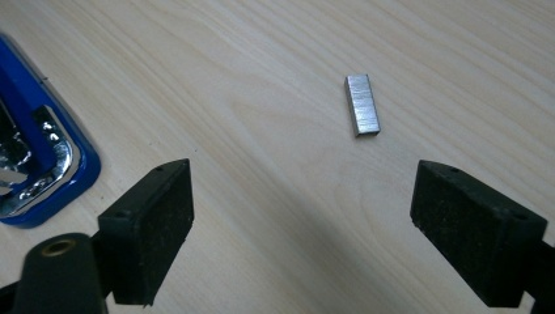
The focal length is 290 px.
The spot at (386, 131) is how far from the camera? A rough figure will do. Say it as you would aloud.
One hundred sixty-four millimetres.
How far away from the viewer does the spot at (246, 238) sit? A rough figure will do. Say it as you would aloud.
One hundred fifty-two millimetres.
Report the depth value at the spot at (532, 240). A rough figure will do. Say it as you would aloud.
Sixty-three millimetres.
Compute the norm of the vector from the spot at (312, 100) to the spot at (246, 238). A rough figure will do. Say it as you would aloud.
Eighty-eight millimetres.
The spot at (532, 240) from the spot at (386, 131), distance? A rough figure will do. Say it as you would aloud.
One hundred six millimetres.
